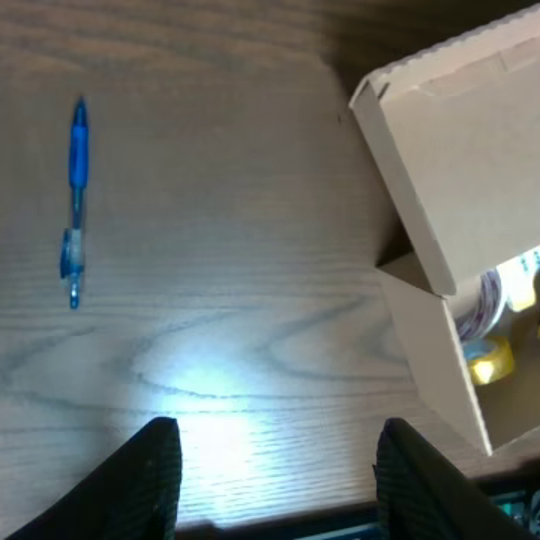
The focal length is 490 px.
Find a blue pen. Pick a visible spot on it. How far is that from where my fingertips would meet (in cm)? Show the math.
Where the fingertips would meet: at (269, 443), depth ≈ 9.5 cm
Blue pen: at (72, 248), depth ≈ 34.4 cm
Ahead = object depth - fingertip depth = 34.4 - 9.5 = 24.9 cm
Right of the fingertips ≈ -14.2 cm
Down from the fingertips ≈ -5.0 cm
Total distance = √(ahead² + right² + down²) = √(24.9² + (-14.2)² + (-5.0)²) = 29.1 cm
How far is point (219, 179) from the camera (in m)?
0.363
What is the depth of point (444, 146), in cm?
31.6
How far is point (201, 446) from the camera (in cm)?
40.3
